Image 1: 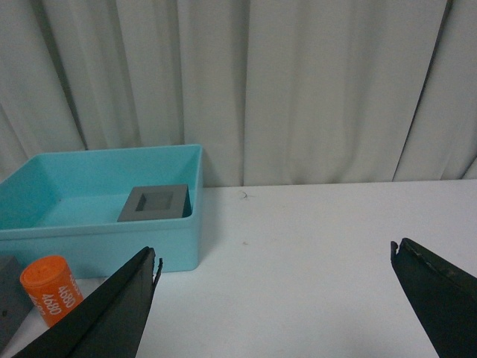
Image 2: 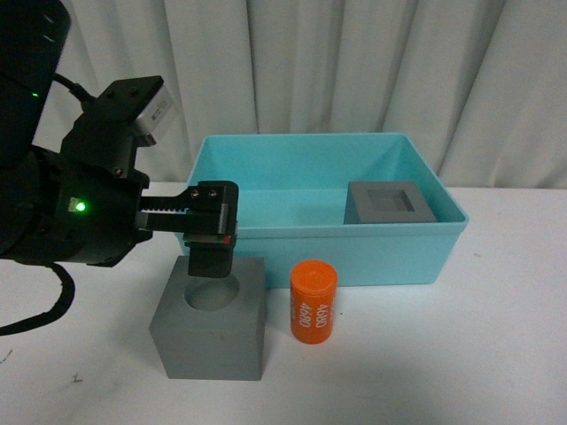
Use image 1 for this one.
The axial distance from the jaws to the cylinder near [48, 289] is 14.1 cm.
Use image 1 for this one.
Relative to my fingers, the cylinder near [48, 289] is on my left.
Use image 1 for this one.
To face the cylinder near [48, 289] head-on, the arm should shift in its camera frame down.
